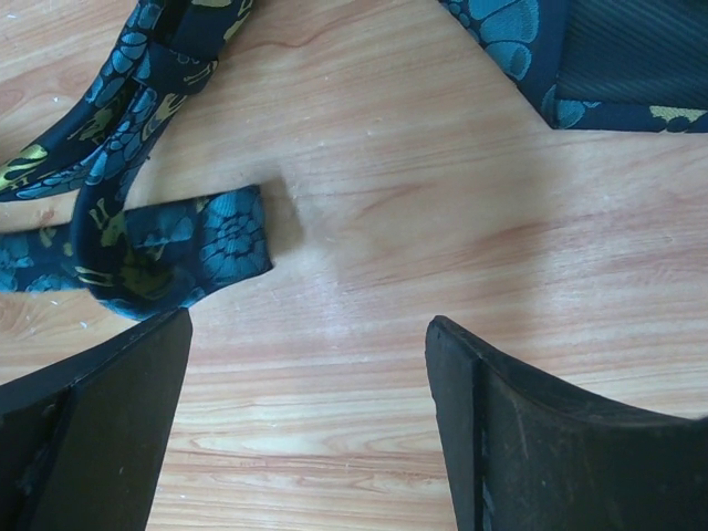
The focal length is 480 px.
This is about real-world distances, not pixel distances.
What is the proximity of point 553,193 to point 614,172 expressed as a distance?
0.063 feet

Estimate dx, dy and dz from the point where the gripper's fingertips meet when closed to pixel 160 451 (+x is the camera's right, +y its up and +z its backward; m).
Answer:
(-0.035, -0.032, 0.027)

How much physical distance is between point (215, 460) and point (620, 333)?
199mm

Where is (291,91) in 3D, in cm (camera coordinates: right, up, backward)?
(-2.4, 6.7, -18.1)

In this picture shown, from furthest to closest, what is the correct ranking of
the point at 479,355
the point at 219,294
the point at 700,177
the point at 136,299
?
the point at 219,294, the point at 136,299, the point at 700,177, the point at 479,355

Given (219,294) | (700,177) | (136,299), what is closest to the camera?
(700,177)

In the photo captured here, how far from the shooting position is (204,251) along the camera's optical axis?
191 millimetres

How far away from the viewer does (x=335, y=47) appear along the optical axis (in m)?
0.172

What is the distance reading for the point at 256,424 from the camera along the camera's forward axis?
231 mm

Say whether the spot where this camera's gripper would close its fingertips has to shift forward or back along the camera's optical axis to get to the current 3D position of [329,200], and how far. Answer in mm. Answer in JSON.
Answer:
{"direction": "forward", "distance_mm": 41}

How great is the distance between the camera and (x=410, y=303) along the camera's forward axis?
193 millimetres

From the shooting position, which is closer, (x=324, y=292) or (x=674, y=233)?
(x=674, y=233)

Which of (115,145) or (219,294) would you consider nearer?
(115,145)

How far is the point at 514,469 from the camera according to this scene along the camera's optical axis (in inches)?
3.18

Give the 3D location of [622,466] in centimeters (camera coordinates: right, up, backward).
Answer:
(2.9, -2.2, -5.2)

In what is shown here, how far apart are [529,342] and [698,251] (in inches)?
2.43

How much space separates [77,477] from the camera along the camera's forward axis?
8.0 cm

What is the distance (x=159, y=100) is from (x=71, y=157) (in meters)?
0.036

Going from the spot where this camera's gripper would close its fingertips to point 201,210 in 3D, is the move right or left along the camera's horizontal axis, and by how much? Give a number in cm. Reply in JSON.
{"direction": "left", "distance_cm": 4.7}

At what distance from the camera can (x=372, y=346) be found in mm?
203

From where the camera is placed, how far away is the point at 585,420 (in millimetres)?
65

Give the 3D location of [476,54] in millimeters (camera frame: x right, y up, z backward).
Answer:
(41, 71, -162)

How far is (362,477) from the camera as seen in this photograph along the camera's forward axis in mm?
223

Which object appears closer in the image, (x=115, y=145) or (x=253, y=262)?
(x=115, y=145)

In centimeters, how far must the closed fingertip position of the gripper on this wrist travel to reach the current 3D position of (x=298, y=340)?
6.6

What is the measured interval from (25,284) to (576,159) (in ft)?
0.855

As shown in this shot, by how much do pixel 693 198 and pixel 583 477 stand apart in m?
0.136
